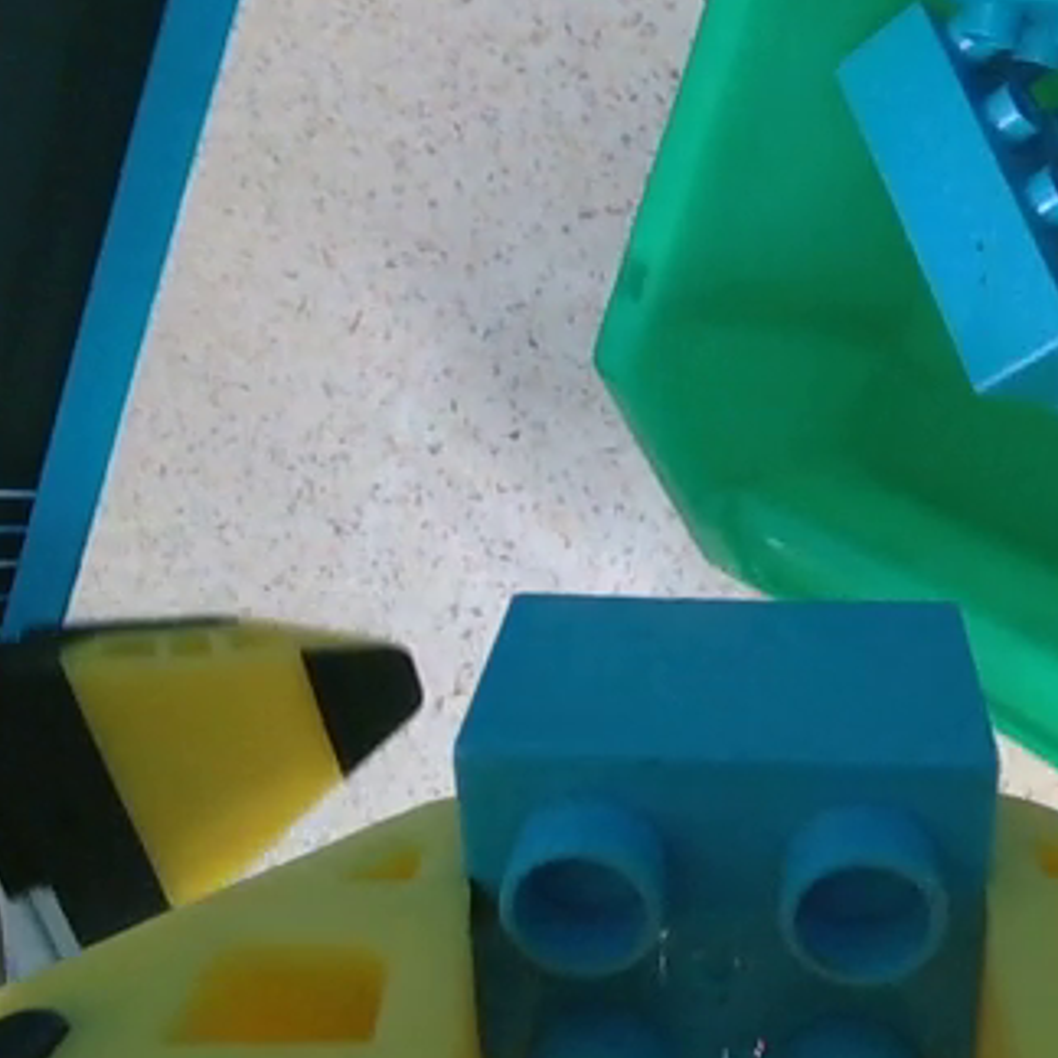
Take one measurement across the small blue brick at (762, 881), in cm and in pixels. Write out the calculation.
Physical size ≈ 3.1 cm
Edges: (471, 881), (984, 881)
Size in pixels = 984 - 471 = 513 px
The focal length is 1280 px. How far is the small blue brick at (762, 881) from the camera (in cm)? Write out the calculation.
Distance = focal length × physical size / size in pixels = 1280 × 3.1 / 513 = 7.7 cm
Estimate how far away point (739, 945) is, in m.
0.076
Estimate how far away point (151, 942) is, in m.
0.070
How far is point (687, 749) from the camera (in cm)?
7.4
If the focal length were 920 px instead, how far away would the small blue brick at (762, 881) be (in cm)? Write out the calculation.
Distance = focal length × physical size / size in pixels = 920 × 3.1 / 513 = 5.6 cm
